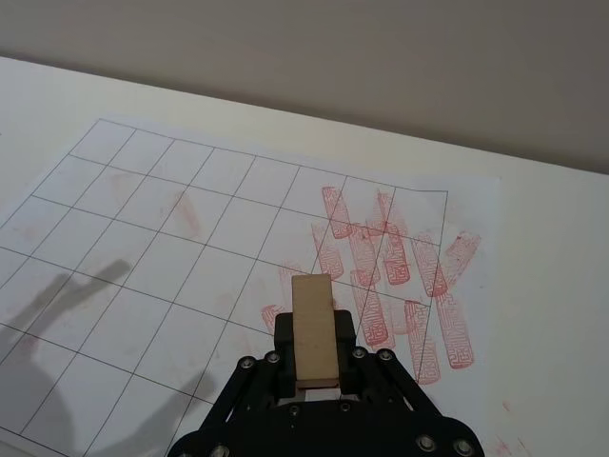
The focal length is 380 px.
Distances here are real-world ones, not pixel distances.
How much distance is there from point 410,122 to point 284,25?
4.25 inches

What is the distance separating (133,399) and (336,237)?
0.14 metres

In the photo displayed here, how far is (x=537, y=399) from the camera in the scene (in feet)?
0.56

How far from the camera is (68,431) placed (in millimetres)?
175

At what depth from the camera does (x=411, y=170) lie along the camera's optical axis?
9.66 inches

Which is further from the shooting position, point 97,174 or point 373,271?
point 97,174

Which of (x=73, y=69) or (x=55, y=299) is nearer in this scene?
(x=55, y=299)

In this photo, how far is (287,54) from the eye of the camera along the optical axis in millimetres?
259

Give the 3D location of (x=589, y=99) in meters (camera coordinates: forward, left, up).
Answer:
(0.214, -0.166, 0.075)

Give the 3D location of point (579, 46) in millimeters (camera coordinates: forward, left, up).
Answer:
(196, -147, 96)

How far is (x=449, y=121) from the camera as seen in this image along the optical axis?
0.26m

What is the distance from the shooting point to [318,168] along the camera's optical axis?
0.25 meters

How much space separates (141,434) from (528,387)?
7.18 inches

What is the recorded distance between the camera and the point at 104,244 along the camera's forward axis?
0.23 m

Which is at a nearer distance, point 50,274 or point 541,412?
point 541,412

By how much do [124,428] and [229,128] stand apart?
0.20m

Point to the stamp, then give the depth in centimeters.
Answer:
[312, 328], 16.0 centimeters

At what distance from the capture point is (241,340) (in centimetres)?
19.4
